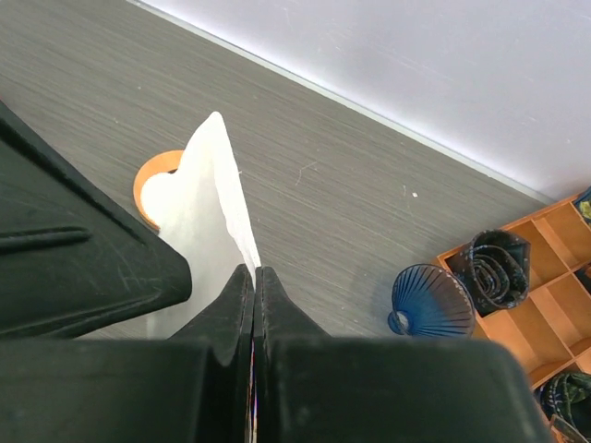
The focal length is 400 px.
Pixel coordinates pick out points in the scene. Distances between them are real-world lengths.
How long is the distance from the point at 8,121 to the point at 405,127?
673mm

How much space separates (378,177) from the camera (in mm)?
607

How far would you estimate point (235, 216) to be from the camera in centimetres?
13.8

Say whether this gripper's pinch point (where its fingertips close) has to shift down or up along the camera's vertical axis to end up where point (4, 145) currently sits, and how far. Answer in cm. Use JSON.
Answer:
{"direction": "up", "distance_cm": 3.7}

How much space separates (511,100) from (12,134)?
0.65 metres

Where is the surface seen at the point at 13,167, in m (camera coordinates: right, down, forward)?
(-0.063, -0.012, 0.084)

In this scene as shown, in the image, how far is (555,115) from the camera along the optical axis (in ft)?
1.94

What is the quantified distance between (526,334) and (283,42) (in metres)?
0.55

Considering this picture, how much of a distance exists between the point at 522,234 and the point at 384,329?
0.831 feet

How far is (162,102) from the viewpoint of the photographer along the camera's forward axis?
570 mm

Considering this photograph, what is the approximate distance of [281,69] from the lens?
684mm

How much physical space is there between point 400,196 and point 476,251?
5.20 inches

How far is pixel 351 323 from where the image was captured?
488 mm

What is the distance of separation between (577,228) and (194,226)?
63.8cm

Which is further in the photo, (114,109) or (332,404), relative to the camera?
(114,109)

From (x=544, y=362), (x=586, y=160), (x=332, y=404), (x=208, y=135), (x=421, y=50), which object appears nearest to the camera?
(x=332, y=404)

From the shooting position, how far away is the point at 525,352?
52.8 centimetres

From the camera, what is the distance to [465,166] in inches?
26.17

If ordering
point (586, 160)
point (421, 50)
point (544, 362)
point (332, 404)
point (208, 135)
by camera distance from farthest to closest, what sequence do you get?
1. point (586, 160)
2. point (421, 50)
3. point (544, 362)
4. point (208, 135)
5. point (332, 404)

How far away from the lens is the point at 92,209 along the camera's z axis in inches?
3.81

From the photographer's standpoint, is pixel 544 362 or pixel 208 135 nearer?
pixel 208 135

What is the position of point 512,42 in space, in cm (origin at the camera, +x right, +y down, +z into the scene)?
(27.7, -22.9, 53.5)

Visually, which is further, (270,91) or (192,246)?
(270,91)

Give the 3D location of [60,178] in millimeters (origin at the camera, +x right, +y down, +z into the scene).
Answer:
(-56, -10, 90)

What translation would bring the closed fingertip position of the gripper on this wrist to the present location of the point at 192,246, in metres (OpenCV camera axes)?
(-0.024, -0.010, 0.002)

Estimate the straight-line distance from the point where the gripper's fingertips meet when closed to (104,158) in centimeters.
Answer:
43.7

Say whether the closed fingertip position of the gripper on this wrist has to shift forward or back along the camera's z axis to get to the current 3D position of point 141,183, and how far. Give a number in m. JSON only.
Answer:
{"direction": "forward", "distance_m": 0.324}
